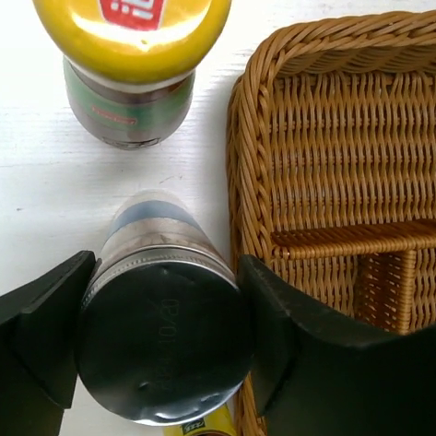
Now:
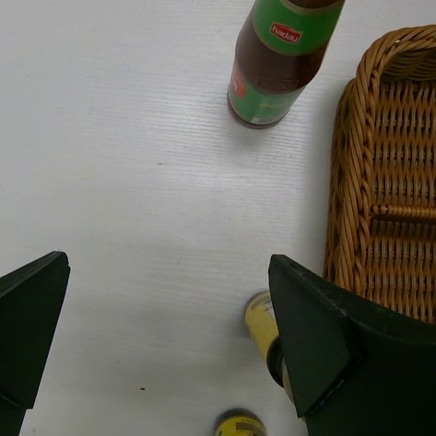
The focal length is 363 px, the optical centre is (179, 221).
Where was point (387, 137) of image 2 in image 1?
[286, 143]
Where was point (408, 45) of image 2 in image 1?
[301, 49]
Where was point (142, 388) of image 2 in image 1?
out of view
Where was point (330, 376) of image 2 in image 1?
on the gripper
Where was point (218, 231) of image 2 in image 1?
hidden
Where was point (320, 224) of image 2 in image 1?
[222, 250]
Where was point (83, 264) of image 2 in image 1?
out of view
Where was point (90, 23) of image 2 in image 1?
out of view
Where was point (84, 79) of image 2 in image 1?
out of view
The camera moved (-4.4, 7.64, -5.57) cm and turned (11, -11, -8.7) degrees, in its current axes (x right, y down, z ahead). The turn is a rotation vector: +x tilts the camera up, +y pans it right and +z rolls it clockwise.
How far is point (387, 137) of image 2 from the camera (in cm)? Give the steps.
In image 1: (286, 143)
Lens distortion: small
With the camera's turn undone = (286, 143) rotated by (-11, 11, 8.7) degrees = (371, 234)
Shift in y = 234 - 137 = 97 px
Pixels from centre = 234 - 221 = 13 px
Depth = (focal length * move down - pixels from centre * move ahead) / shift = (363 * 7.64 - 13 * (-5.57)) / 97 = (2773.32 - (-72.41)) / 97 = 2845.73 / 97 = 29.3 cm
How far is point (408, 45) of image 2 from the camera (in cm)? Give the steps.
In image 1: (301, 49)
Lens distortion: small
With the camera's turn undone = (301, 49) rotated by (-11, 11, 8.7) degrees = (394, 142)
Shift in y = 142 - 45 = 97 px
Pixels from centre = 142 - 221 = -79 px
Depth = (focal length * move down - pixels from centre * move ahead) / shift = (363 * 7.64 - (-79) * (-5.57)) / 97 = (2773.32 - 440.03) / 97 = 2333.29 / 97 = 24.1 cm
